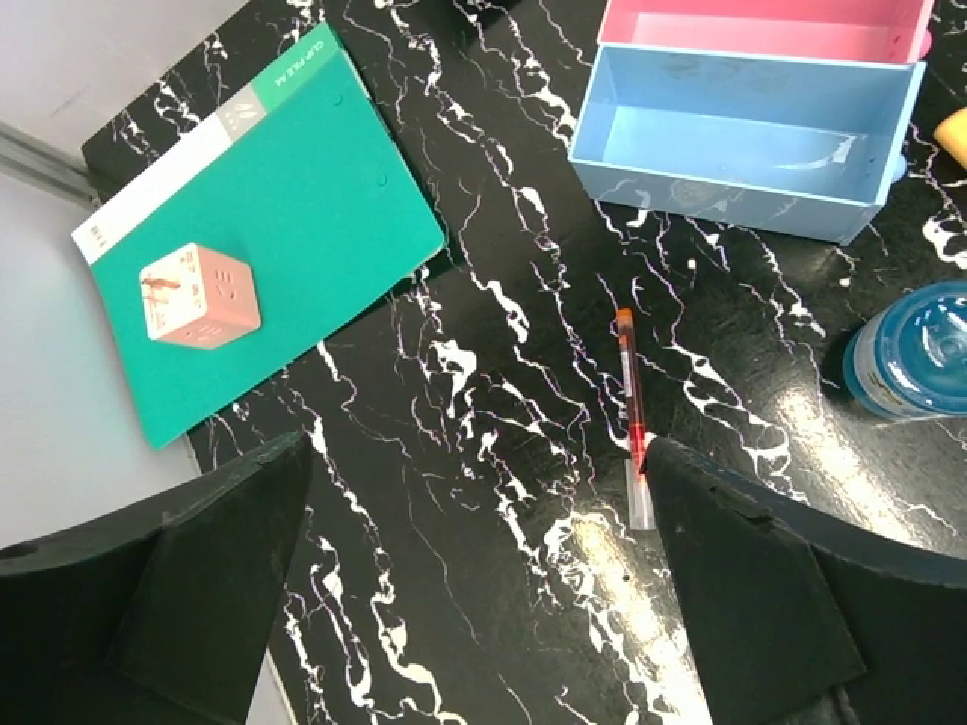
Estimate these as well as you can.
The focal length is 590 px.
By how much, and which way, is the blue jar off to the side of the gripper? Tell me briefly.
Estimate: 199 mm right.
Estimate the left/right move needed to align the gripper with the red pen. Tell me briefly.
From here, 96 mm right.
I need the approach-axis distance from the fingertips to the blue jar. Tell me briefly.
Around 98 mm forward.
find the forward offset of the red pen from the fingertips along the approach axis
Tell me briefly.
About 149 mm, forward only.
